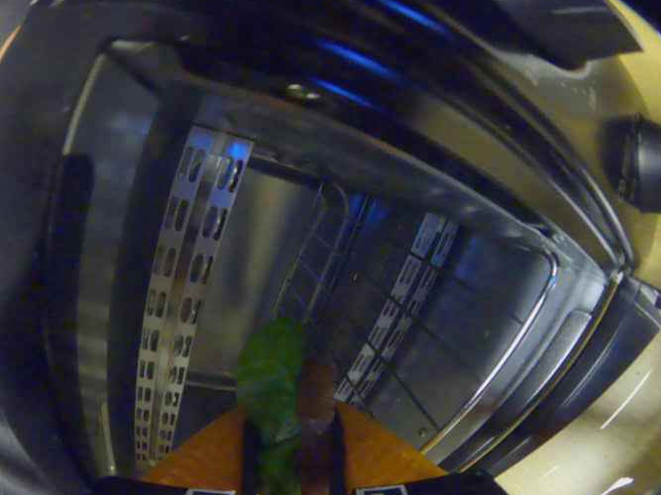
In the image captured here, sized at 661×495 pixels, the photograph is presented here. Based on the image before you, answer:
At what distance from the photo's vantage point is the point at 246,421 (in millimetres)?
103

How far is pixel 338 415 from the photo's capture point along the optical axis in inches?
4.25

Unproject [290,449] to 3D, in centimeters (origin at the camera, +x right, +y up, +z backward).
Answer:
(-1.1, -7.8, -8.9)

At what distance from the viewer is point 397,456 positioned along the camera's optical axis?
77 millimetres

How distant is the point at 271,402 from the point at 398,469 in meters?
0.054

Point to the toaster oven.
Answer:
[67,153]

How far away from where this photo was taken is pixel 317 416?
9.8 centimetres

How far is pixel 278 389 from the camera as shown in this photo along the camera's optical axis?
0.351 ft

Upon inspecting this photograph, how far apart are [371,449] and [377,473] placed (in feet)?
0.049

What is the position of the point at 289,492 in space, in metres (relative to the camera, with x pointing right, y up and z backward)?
(-0.011, -0.094, -0.078)

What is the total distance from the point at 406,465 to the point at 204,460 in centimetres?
6.1

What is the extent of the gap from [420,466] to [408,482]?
13 millimetres

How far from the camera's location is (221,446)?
0.270ft

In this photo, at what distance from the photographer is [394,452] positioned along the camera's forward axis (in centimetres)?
8.0

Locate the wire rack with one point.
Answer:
[335,272]

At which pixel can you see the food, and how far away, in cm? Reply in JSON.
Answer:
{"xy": [271, 381], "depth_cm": 11.0}

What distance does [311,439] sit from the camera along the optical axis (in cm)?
9.1
